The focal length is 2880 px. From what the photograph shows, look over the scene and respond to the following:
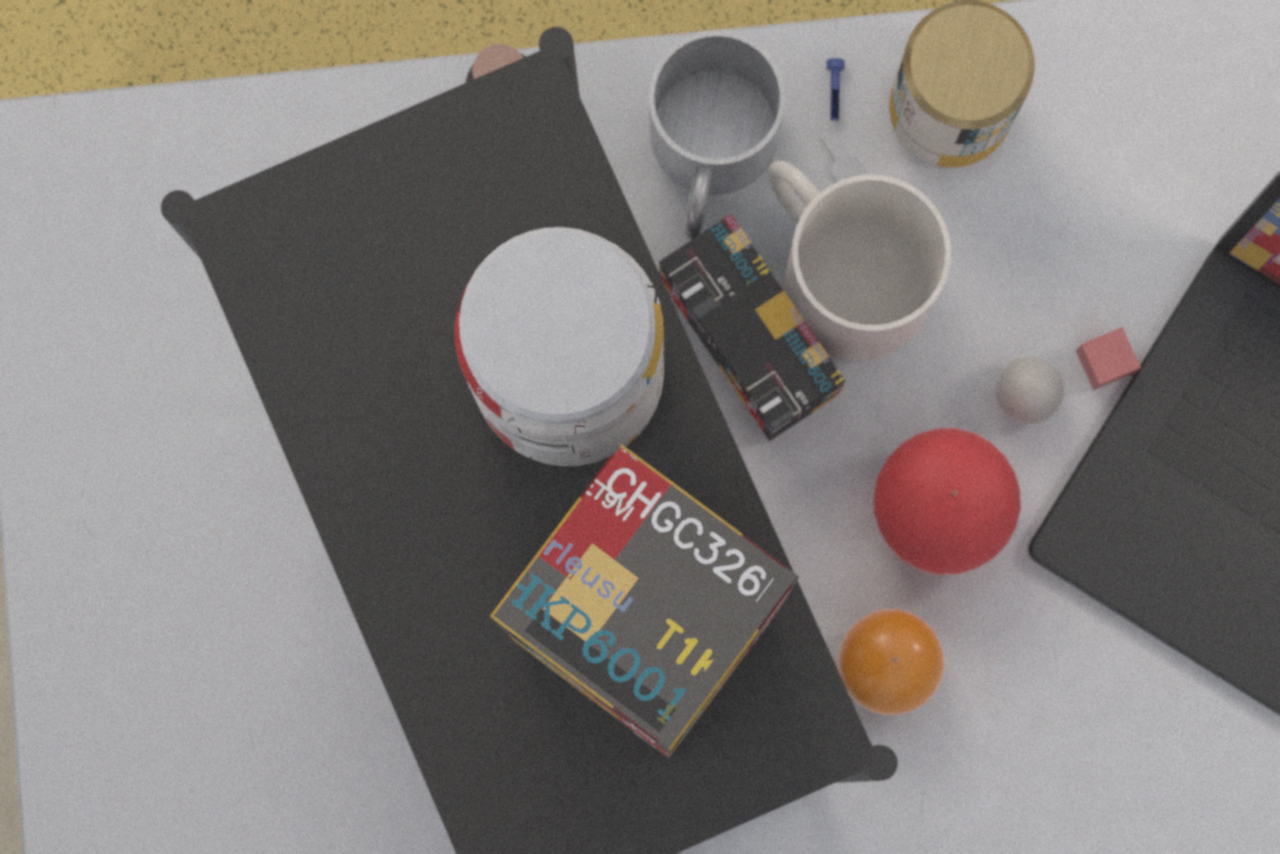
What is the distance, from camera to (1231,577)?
1672 mm

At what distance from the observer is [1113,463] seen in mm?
1681

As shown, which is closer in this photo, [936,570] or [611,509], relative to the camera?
[611,509]

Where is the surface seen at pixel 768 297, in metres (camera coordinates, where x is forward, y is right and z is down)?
(1.646, 0.073, -0.074)

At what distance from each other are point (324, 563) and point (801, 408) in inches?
11.65

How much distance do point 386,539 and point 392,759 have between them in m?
0.556

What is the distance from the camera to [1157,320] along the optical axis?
1703 millimetres

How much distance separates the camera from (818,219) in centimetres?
166.3

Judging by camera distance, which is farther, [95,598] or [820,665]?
[95,598]

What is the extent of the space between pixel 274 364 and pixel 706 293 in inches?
20.95

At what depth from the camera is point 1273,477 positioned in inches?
66.07

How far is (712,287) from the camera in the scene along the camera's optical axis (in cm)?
164.7

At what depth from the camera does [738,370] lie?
164.1 centimetres

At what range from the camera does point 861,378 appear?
1.701 metres

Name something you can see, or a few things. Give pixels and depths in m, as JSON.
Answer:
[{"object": "block", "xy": [1107, 358], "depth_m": 1.675}, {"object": "can", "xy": [961, 83], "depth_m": 1.610}]

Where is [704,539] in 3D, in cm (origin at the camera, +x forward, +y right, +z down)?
(93.7, 2.1, 3.7)

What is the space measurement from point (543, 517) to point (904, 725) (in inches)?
22.98

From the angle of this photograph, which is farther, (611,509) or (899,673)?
(899,673)
